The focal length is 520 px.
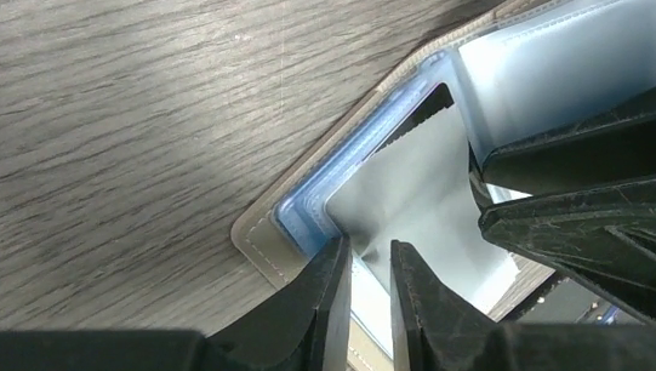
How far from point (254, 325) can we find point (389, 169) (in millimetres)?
77

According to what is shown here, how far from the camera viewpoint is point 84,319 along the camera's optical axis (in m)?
0.122

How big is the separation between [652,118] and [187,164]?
133mm

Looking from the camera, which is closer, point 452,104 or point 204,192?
point 204,192

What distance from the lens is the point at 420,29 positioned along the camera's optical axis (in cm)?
15.4

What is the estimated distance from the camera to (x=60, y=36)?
103 millimetres

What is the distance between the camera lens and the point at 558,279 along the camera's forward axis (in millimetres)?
263

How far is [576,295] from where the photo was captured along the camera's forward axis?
0.279m

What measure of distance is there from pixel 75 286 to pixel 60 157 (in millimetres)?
29

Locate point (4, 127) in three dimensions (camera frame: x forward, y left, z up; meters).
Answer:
(0.102, 0.059, 0.011)

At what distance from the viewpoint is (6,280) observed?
11.0 cm

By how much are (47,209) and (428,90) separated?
0.327 ft

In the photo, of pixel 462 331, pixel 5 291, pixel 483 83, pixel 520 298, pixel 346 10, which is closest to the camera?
pixel 462 331

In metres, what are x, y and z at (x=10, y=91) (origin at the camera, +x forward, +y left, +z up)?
(0.101, 0.058, 0.017)

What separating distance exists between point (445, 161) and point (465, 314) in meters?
0.082

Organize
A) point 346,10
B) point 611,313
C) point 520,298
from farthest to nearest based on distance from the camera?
point 611,313, point 520,298, point 346,10

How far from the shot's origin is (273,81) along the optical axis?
13.2 cm

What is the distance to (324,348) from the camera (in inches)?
3.38

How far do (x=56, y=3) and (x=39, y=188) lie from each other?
0.036 metres

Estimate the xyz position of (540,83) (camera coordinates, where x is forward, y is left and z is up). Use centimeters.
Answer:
(16.1, -6.8, 3.3)

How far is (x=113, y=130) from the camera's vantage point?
113 millimetres

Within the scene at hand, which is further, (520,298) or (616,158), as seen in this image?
(520,298)

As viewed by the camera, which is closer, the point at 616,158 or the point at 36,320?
the point at 36,320
